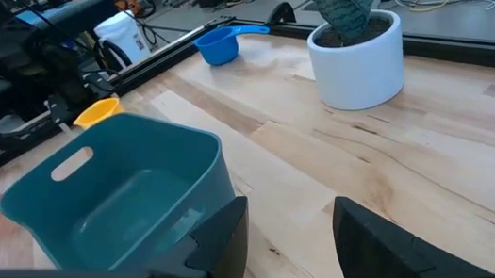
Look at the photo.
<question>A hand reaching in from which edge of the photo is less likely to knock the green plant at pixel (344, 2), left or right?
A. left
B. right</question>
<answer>A</answer>
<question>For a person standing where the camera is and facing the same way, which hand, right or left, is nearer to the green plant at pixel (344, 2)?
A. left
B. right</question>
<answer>B</answer>
